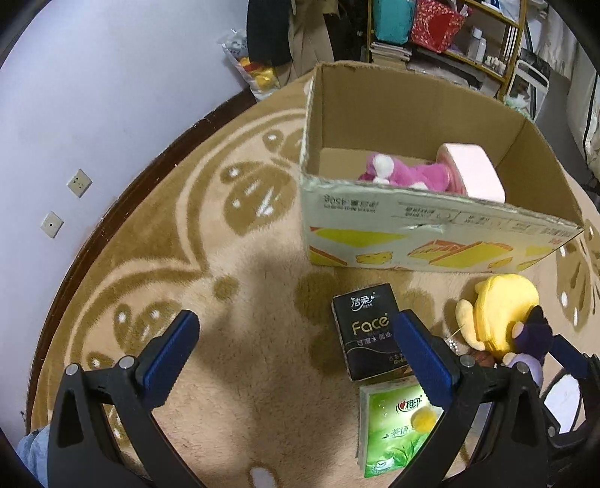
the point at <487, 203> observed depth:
3.3 in
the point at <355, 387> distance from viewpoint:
5.8 in
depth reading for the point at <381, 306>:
6.1 in
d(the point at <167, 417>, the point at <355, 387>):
6.5 in
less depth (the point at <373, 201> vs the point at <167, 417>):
The point at <373, 201>
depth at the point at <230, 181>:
10.2 in
